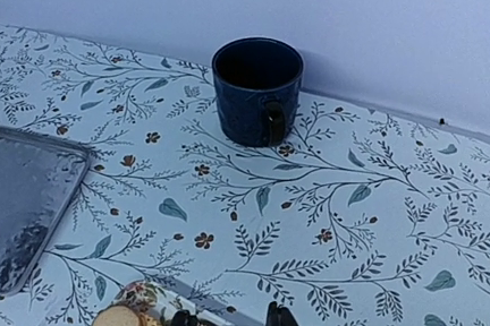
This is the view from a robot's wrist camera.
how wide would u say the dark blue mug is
3.1 inches.
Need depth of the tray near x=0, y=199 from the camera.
14.2 inches.
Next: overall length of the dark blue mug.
4.5 inches.
